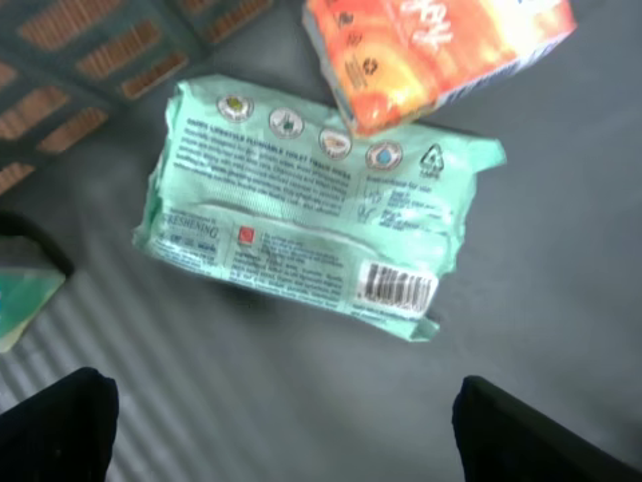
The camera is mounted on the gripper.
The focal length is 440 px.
Q: What's the distance from the claw tips to the teal packet @ (313, 214)?
A: About 0.076m.
Q: Relative to the gripper's current aim, how far over and up or down is the orange packet @ (411, 52)?
A: That's 0.043m to the right and 0.066m up.
Q: What's the range from the camera to the orange packet @ (411, 52)?
A: Estimated at 0.139m.
